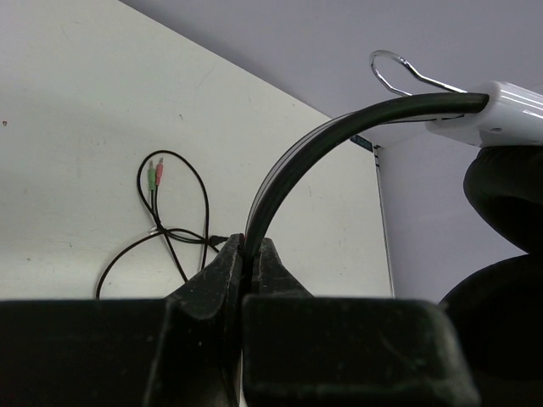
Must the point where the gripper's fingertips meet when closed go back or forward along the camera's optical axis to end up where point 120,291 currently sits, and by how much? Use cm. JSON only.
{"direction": "forward", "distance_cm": 28.6}

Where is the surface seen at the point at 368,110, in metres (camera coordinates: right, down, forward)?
(0.037, -0.034, 0.119)

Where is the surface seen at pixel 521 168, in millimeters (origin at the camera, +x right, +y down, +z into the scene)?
(104, -16, 133)

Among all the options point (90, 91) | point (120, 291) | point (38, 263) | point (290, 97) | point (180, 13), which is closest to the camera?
point (38, 263)

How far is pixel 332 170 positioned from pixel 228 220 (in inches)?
13.27

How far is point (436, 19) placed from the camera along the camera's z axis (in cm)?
58.3

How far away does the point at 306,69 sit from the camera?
702 millimetres

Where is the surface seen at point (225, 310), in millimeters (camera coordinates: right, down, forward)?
(-9, 24, 75)

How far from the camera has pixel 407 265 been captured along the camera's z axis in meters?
0.880

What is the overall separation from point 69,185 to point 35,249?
90 millimetres

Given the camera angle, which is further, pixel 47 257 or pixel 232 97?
pixel 232 97

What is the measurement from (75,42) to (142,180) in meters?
0.221

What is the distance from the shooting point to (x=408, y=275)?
0.872 metres

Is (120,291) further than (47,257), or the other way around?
(120,291)

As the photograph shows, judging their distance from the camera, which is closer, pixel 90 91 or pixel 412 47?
pixel 90 91

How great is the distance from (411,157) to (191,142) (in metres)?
0.654

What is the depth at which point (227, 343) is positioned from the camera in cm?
7.8

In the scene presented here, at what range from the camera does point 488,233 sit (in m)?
0.753

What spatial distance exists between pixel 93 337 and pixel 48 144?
479 mm

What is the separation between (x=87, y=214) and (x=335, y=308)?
1.525ft

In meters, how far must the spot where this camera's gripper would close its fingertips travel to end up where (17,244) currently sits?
0.362

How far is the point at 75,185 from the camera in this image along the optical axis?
1.420ft

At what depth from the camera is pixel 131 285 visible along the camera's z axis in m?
0.447

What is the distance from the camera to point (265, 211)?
119mm

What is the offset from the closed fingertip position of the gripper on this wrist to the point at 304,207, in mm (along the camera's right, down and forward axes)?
(88, -15, 556)

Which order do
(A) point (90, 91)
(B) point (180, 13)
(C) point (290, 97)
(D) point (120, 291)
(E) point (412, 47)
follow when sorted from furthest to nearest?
(C) point (290, 97), (E) point (412, 47), (B) point (180, 13), (A) point (90, 91), (D) point (120, 291)

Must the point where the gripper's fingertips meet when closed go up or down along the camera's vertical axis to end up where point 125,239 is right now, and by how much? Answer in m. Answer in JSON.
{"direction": "down", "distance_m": 0.028}
